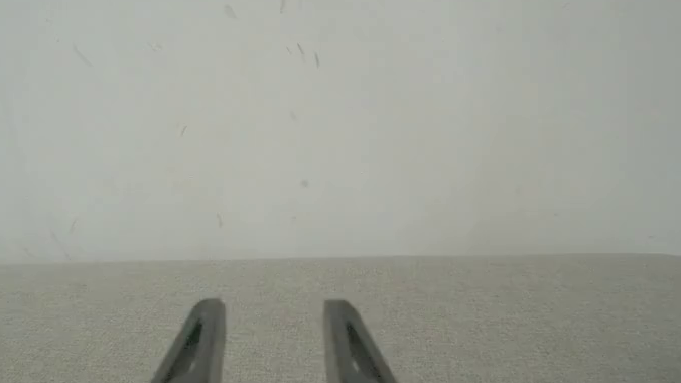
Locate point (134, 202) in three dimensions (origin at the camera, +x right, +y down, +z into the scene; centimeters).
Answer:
(-30.2, 1.4, 70.3)

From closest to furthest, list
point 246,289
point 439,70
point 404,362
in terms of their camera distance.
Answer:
point 404,362, point 246,289, point 439,70

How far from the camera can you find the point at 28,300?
1.437 feet

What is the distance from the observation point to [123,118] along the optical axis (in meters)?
0.66

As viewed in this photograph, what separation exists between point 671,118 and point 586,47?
0.13 metres

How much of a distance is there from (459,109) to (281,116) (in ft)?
0.72

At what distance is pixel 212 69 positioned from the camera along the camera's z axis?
0.63m

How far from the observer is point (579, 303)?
409mm

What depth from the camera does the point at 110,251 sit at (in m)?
0.74

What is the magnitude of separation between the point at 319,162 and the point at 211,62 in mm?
186

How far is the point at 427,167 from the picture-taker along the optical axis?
2.179 feet

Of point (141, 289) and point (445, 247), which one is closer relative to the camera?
point (141, 289)

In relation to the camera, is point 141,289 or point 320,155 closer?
point 141,289

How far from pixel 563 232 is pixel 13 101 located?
765mm

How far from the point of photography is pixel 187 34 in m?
0.61

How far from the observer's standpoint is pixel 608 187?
0.66m

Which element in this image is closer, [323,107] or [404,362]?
[404,362]

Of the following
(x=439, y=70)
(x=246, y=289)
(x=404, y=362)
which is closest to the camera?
(x=404, y=362)

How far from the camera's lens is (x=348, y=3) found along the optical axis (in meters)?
0.60

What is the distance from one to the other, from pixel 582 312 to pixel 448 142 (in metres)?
0.30

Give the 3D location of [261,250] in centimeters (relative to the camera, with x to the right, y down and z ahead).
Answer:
(-11.7, 8.7, 72.2)

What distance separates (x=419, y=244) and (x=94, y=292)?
1.407ft

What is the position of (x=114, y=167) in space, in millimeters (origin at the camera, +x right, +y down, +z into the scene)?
(-323, -35, 684)
